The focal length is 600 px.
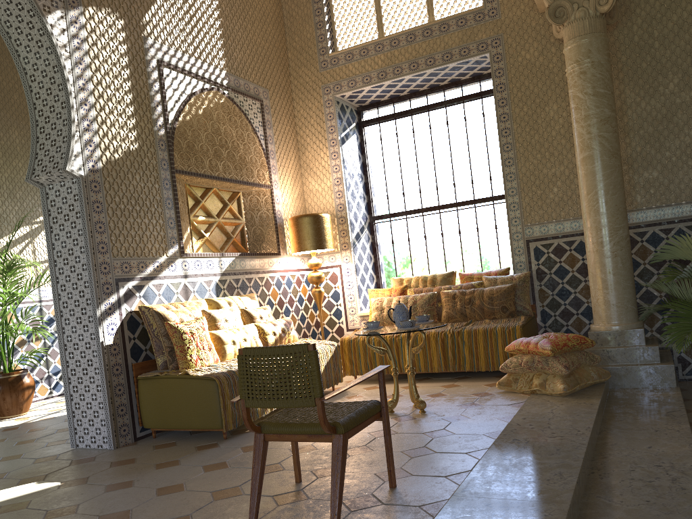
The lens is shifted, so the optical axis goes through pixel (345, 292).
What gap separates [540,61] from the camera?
9197mm

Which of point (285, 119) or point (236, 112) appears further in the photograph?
point (285, 119)

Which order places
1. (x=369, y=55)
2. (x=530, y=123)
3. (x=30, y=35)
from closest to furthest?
(x=30, y=35)
(x=530, y=123)
(x=369, y=55)

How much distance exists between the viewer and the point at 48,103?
6.85m

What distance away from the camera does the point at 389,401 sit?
277 inches

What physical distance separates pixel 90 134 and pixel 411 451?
198 inches

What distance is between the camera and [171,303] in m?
7.63

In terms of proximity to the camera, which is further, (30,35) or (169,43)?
(169,43)

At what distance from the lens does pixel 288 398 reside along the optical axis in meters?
3.96

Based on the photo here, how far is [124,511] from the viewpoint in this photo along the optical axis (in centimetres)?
466

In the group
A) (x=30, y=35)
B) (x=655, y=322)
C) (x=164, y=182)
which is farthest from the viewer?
(x=655, y=322)

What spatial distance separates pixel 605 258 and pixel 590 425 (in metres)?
3.28

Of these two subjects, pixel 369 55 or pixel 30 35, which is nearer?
pixel 30 35

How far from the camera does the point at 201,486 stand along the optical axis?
5.05 metres

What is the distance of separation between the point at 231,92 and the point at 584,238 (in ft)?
19.0

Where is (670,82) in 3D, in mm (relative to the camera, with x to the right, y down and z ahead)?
(4583, -2966, 8444)

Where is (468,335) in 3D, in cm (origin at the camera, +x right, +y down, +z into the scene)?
(176, 61, 860)

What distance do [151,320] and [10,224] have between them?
5.98 meters

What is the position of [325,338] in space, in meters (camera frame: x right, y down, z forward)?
(-0.39, 0.85, 11.19)

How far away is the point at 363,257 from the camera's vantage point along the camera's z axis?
11.2m

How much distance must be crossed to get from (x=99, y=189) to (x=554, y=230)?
6.51 meters

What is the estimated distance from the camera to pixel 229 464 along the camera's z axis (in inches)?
222

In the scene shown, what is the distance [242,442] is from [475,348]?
3.75 m
